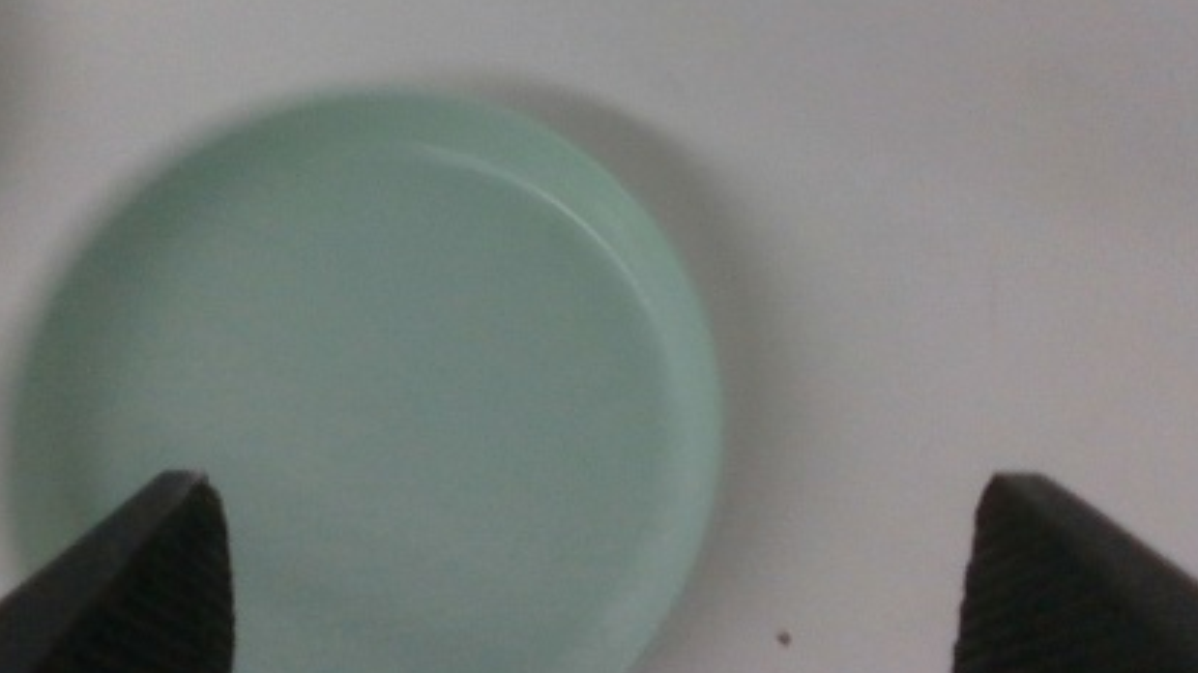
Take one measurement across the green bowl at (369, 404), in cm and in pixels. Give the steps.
Physical span ≈ 18.7 cm
Opposite edges: (13, 413), (720, 413)
Span in the image = 720 - 13 = 707 px
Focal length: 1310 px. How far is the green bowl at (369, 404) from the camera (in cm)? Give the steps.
Depth = focal length × physical span / span in the image = 1310 × 18.7 / 707 = 34.6 cm
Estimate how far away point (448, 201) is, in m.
0.371
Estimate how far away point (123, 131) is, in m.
0.398
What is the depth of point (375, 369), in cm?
35.3
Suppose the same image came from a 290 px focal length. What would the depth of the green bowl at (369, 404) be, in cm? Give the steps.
Depth = focal length × physical span / span in the image = 290 × 18.7 / 707 = 7.7 cm
